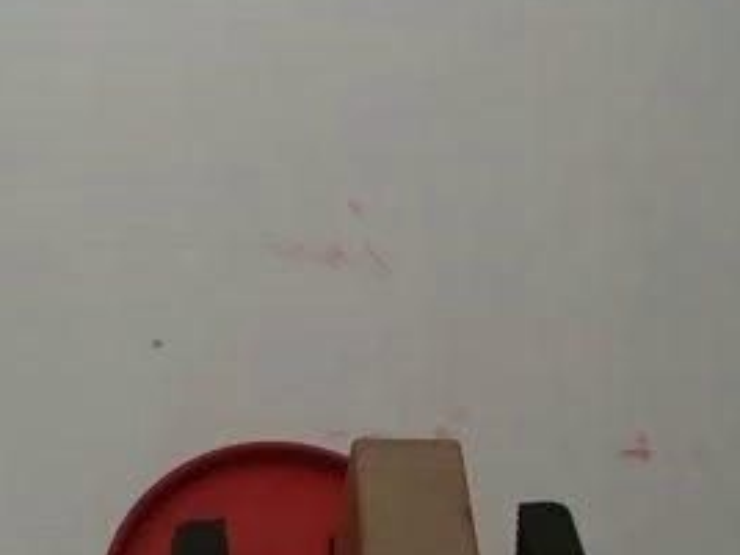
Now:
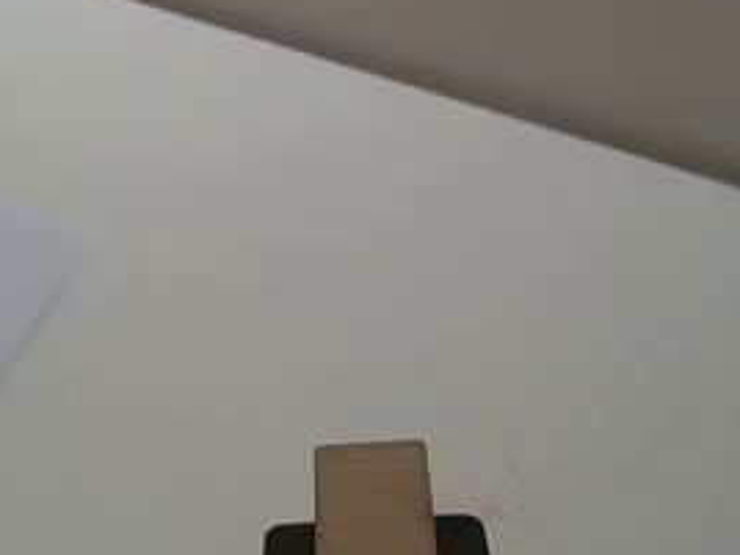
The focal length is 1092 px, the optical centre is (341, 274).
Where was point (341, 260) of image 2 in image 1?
[174, 12]
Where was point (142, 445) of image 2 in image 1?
out of view
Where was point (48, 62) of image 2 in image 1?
out of view
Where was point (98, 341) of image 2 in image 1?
out of view
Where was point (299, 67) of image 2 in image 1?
out of view
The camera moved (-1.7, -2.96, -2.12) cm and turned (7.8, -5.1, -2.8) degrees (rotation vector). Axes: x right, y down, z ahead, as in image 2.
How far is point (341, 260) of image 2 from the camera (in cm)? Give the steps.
Same point in image 1: (174, 12)
Lens distortion: small
Corrected for the turn = (174, 12) rotated by (-7.8, 5.1, 2.8) degrees = (284, 162)
Disparity in y = 162 - 260 = -98 px
Pixels from centre = 162 - 274 = -112 px
Depth = (focal length * move down - pixels from centre * move ahead) / disparity = (1092 * (-2.96) - (-112) * (-2.12)) / (-98) = (-3232.32 - 237.44) / (-98) = -3469.76 / (-98) = 35.4 cm
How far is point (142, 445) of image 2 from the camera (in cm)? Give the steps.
Same point in image 1: out of view, so can't triangulate
Estimated depth: about 28.2 cm
